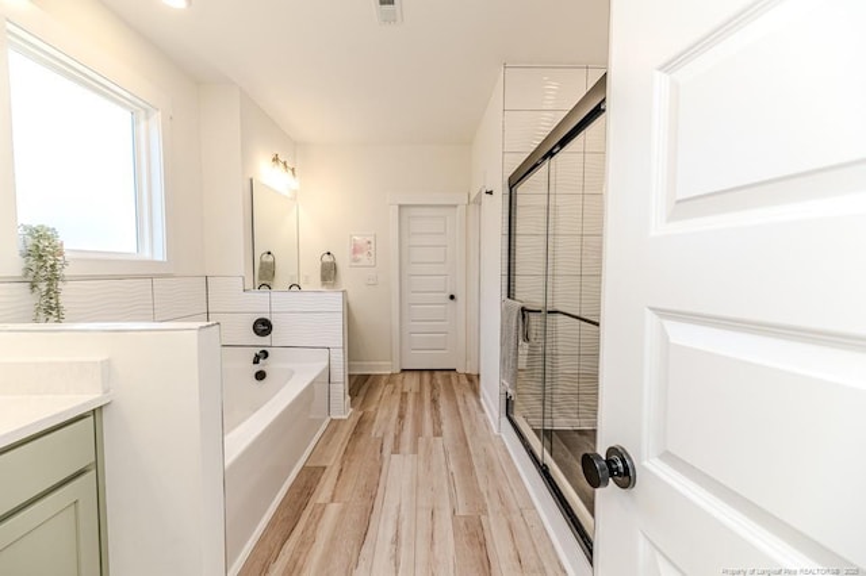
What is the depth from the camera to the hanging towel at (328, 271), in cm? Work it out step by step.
Edges: (328, 251), (328, 287)
True size parallel to the image plane ≈ 39.2 cm
Size in the image = 287 − 251 = 36 px
Focal length ≈ 370 px
Depth = focal length × true size ÷ size in the image = 370 × 39.2 ÷ 36 = 402.9 cm
